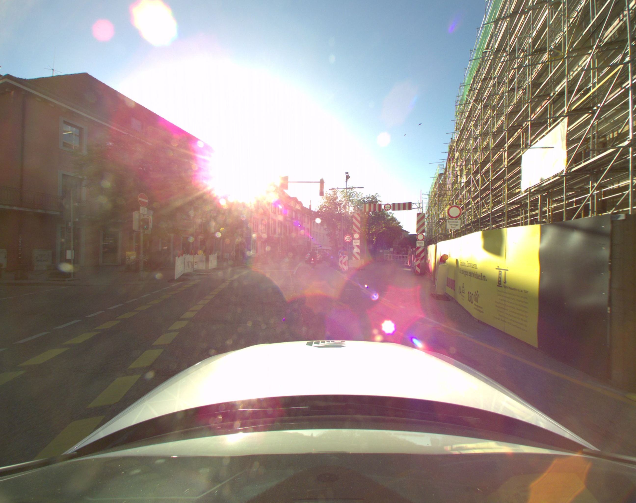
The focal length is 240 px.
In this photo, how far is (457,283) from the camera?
7449 millimetres

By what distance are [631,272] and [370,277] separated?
35.4 feet

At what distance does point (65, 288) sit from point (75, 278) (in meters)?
2.16

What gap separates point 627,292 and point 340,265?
16144mm

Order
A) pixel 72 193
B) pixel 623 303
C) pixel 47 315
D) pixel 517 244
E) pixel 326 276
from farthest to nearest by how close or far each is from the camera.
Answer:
pixel 72 193
pixel 326 276
pixel 47 315
pixel 517 244
pixel 623 303

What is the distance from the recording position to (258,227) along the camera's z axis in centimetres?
3955

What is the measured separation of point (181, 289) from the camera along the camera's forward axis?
873 cm

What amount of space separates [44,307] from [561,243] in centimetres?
1116

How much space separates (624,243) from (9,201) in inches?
992

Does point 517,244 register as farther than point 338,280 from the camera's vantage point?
No

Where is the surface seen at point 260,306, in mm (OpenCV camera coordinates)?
(-1599, 1449, 6167)

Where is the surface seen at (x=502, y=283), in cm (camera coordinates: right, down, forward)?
(342, 62, 453)

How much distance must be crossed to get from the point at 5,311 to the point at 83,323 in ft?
10.2

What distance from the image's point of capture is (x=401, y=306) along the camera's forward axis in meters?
6.36

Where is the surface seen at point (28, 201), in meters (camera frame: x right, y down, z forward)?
(-18.39, -3.03, 14.91)

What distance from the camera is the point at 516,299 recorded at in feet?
13.9

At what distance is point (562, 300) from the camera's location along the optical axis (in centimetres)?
344

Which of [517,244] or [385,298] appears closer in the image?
[517,244]

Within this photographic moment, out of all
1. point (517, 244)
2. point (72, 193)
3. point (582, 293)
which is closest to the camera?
point (582, 293)

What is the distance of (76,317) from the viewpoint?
5234 millimetres

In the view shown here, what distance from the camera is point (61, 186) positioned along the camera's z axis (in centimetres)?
1631

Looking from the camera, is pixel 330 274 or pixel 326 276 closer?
pixel 326 276

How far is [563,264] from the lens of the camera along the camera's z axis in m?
3.37
